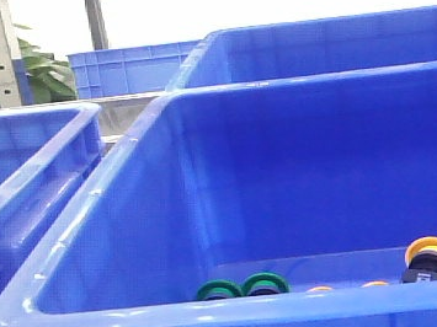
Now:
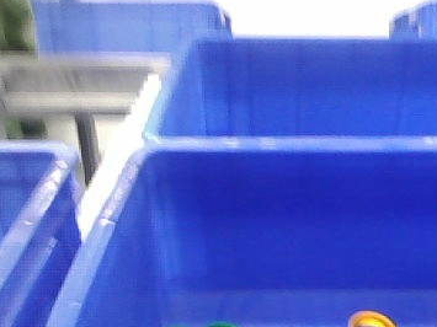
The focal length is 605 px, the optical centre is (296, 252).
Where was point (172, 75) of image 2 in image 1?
[198, 53]
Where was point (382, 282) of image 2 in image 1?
out of view
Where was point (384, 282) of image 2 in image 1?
out of view
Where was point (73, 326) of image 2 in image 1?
[90, 209]
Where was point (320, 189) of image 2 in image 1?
[358, 123]
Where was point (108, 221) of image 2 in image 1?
[130, 139]
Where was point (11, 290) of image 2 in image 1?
[29, 205]
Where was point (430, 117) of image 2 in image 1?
out of view
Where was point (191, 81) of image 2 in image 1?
[219, 69]
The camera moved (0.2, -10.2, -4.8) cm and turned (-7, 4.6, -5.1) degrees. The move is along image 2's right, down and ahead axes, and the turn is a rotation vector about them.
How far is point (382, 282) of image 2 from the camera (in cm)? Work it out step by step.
Match in image 1: out of view, so can't triangulate
Depth: about 57.5 cm
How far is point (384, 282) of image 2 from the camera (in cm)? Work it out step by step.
Match in image 1: out of view, so can't triangulate
Depth: about 57.5 cm
